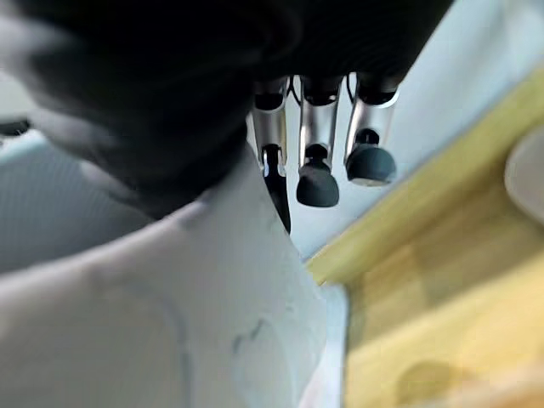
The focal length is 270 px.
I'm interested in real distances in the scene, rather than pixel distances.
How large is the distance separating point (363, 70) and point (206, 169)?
5.0 centimetres

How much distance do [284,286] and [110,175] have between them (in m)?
0.07

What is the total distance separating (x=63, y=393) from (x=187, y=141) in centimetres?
6.6

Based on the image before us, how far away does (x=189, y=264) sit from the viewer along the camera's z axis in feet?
0.20

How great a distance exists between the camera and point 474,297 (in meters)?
0.25

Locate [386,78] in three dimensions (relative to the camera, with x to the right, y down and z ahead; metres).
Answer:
(0.042, -0.045, 0.088)

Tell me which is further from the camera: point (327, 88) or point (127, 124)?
point (327, 88)

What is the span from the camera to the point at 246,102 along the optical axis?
65 mm

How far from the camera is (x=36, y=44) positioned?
0.131 feet

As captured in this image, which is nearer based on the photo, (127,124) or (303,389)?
(127,124)

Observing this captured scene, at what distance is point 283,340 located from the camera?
0.277 ft

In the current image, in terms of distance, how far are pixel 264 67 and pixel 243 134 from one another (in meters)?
0.02

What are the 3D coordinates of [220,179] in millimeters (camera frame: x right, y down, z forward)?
(-11, -10, 74)

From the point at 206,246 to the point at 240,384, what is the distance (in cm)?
3.7

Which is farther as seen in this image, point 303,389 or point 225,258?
point 303,389

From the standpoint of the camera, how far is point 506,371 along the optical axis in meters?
0.18

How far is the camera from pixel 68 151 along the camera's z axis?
8.0 centimetres

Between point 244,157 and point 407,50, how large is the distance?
0.167ft

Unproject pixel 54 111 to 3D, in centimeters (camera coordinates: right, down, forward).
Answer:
(-4.9, -2.5, 6.4)

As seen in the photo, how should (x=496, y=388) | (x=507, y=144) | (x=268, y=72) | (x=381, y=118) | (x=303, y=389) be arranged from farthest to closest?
1. (x=507, y=144)
2. (x=496, y=388)
3. (x=381, y=118)
4. (x=303, y=389)
5. (x=268, y=72)

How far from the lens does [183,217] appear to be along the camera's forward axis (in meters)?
0.07

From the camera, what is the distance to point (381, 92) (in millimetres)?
114

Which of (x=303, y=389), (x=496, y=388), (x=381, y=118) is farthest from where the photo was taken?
(x=496, y=388)
